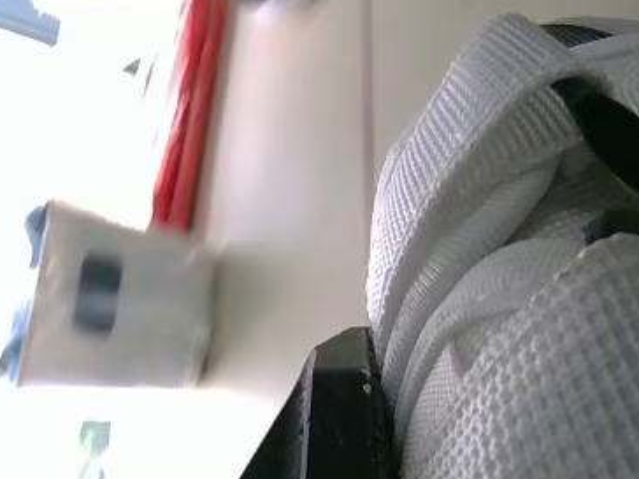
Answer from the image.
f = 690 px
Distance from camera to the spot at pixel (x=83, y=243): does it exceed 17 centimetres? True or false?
true
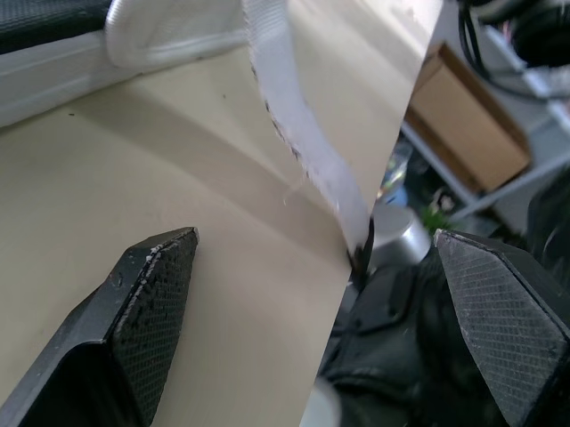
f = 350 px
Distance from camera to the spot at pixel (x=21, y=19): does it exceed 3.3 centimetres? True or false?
true
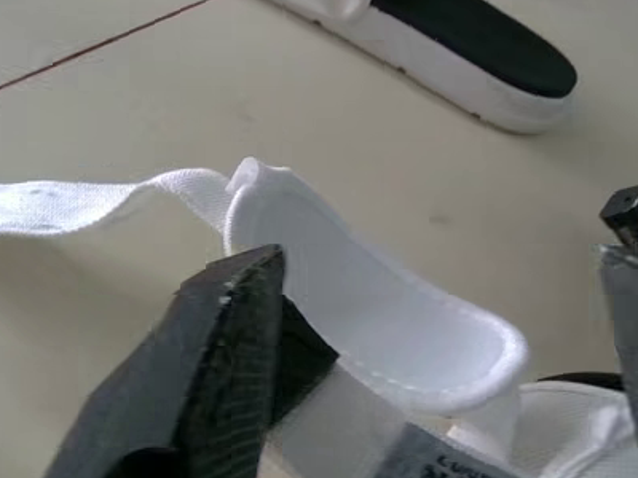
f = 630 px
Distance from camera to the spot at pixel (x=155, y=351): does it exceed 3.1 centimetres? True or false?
true
